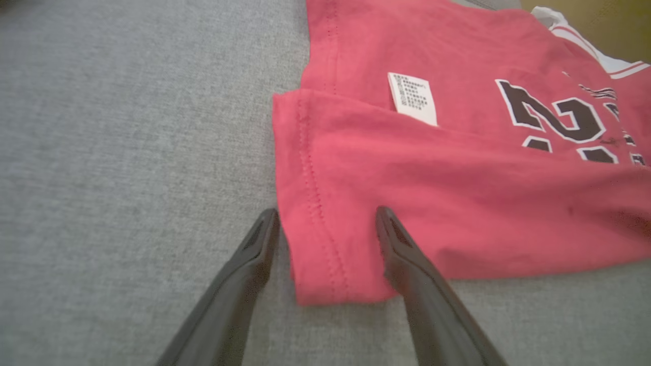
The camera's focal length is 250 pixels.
[INFO] greater camera distance (pixel (186, 18), pixel (327, 206)): pixel (186, 18)
[INFO] viewer distance to pixel (554, 204): 129 millimetres
[INFO] farther from viewpoint pixel (466, 118) vs pixel (159, 186): pixel (466, 118)
[INFO] range to pixel (265, 213): 96 millimetres
